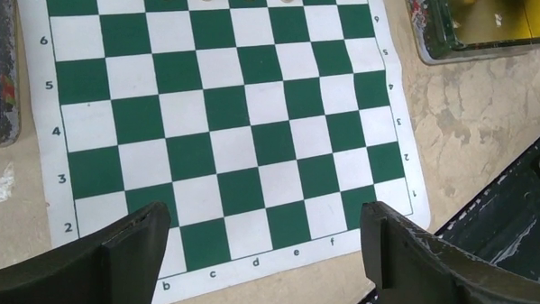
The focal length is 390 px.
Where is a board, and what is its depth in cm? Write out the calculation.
Location: (218, 105)
Edge pixels: (35, 122), (400, 69)
Apparent size = sqrt((400 - 35)^2 + (122 - 69)^2) = 369 px
Actual size ≈ 33.1 cm
Distance = focal length * actual size / apparent size = 390 * 33.1 / 369 = 35.0 cm
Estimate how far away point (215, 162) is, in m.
0.331
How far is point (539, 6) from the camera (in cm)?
45.1
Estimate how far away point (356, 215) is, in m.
0.367
